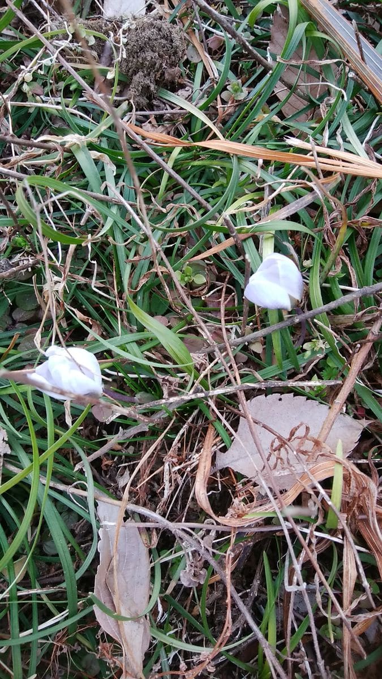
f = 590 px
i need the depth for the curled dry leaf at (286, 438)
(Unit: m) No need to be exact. 0.29
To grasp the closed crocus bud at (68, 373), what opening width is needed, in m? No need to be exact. 0.02
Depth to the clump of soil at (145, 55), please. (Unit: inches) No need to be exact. 12
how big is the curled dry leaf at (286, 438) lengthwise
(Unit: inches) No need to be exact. 3
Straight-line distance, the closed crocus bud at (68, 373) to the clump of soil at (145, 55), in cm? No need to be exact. 18
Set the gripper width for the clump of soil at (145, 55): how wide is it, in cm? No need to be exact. 4
